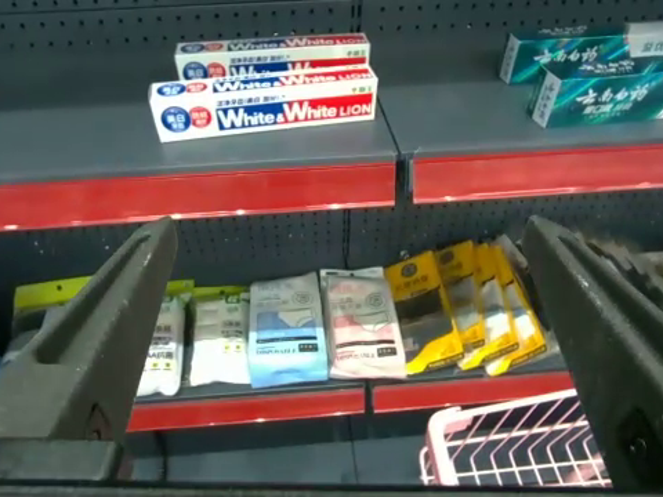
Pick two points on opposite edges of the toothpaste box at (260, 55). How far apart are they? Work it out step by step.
Actual size ~ 20.5 cm
Endpoints: (176, 62), (368, 47)
Apparent size = sqrt((368 - 176)**2 + (62 - 47)**2) = 193 px
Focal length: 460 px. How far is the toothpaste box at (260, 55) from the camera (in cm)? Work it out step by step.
Distance = focal length * actual size / apparent size = 460 * 20.5 / 193 = 48.9 cm
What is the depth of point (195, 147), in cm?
41.0
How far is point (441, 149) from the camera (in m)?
0.394
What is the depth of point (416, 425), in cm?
100.7
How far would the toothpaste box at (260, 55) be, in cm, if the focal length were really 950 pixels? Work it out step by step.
Distance = focal length * actual size / apparent size = 950 * 20.5 / 193 = 100.9 cm
